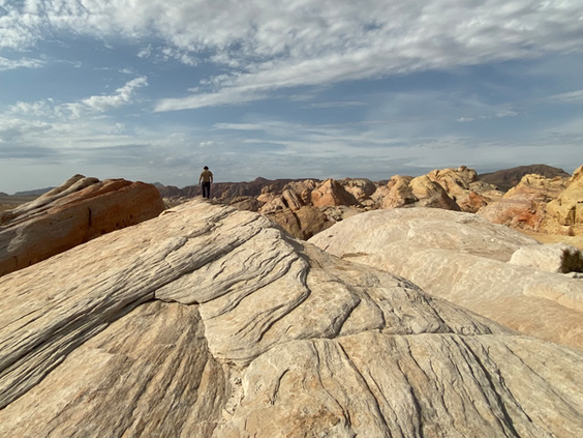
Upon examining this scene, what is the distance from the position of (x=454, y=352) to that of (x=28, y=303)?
6.81 metres

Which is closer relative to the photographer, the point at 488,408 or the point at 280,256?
the point at 488,408

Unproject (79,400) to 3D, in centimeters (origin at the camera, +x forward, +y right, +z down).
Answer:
(523, -257, 213)

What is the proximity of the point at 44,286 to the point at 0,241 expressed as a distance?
15.8m

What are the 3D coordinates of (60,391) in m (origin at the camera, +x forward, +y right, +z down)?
(5.35, -2.88, 2.09)

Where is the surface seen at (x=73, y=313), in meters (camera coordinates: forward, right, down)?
(6.56, -3.40, 1.43)

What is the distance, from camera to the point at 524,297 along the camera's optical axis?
13.3 metres

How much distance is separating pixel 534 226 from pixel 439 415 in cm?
3519

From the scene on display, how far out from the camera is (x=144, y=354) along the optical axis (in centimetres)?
612

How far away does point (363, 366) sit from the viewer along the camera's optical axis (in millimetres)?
6343

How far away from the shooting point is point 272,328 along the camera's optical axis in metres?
6.92

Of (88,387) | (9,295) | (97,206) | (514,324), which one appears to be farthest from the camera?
(97,206)

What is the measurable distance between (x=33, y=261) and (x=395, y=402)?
20.4 meters

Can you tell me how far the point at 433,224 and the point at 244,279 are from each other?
42.8 feet

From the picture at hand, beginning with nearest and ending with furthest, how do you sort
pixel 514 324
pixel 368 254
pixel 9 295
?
pixel 9 295 < pixel 514 324 < pixel 368 254

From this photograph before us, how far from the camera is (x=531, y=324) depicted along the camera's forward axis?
11.9 metres

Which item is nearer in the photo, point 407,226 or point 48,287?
point 48,287

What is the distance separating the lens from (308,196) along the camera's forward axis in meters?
51.4

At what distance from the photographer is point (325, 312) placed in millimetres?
7397

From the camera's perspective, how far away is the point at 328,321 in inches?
283

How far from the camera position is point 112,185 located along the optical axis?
28226 millimetres

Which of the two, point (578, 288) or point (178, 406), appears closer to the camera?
point (178, 406)

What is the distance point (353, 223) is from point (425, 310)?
13676 millimetres
